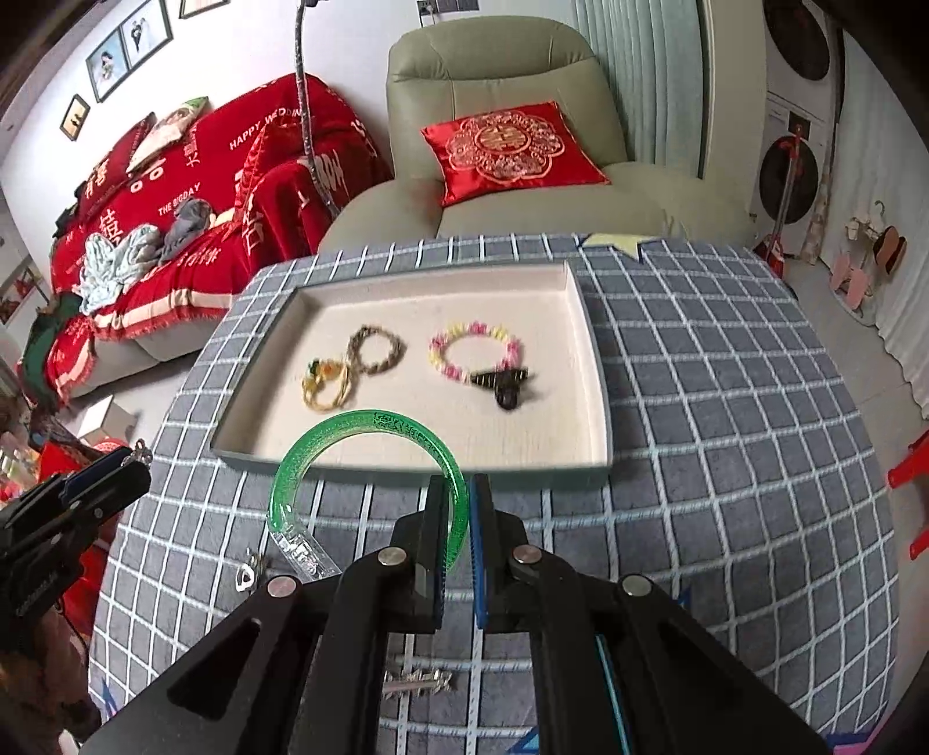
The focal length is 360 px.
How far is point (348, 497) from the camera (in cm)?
23.3
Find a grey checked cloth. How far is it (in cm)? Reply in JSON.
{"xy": [746, 496], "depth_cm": 17.9}
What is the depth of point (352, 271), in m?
0.429
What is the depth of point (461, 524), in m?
0.117
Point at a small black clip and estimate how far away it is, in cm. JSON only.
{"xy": [504, 384], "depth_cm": 25.2}
